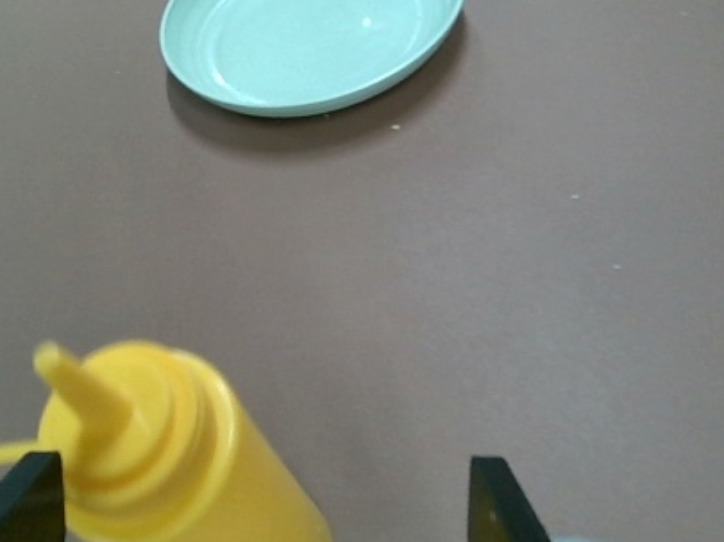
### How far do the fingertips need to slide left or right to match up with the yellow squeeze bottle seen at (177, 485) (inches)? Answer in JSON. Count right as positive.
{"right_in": -0.8}

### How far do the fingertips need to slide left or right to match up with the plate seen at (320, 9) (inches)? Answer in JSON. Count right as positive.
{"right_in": 0.6}

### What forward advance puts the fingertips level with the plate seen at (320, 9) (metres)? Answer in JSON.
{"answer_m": 0.318}

